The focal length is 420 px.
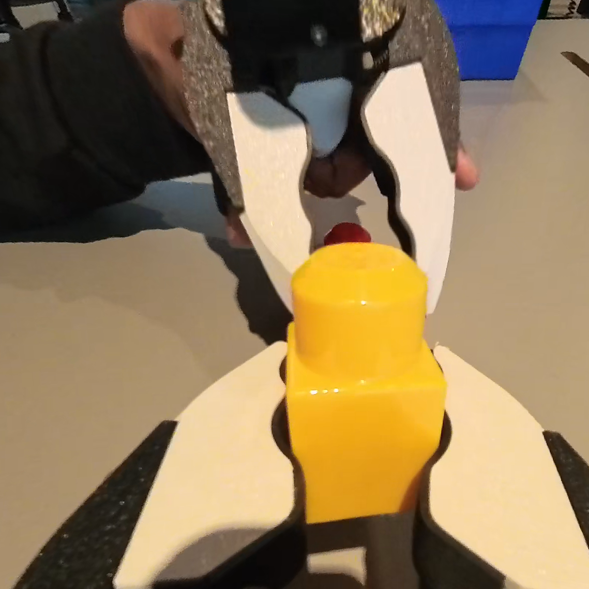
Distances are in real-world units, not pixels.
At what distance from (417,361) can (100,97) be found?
0.827ft

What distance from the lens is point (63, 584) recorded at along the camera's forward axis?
0.059 m

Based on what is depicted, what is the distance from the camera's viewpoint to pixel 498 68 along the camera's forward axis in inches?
19.74

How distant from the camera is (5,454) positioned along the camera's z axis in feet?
0.667

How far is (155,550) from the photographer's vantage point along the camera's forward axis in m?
0.062

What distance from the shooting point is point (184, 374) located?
22.8cm

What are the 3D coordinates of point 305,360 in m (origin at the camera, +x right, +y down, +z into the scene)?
(0.003, 0.014, 0.083)

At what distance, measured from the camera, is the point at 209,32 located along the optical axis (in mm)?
174

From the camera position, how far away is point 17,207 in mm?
303

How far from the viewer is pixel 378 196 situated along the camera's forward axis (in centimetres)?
34.5

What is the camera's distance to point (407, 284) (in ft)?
0.248

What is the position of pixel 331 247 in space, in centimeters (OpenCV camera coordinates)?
(0.9, -0.8, 9.0)

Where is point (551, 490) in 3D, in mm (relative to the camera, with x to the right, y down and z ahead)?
(46, 35, 63)
